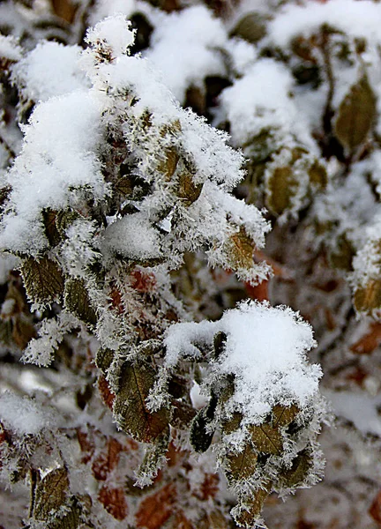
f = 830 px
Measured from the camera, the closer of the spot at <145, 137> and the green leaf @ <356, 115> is the spot at <145, 137>.
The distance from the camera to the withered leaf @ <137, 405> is 40.7 cm.
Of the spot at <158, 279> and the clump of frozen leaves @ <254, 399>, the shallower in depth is the clump of frozen leaves @ <254, 399>.
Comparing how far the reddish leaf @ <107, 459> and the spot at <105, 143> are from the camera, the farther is the reddish leaf @ <107, 459>.
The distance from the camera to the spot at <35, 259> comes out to 39.9 cm.
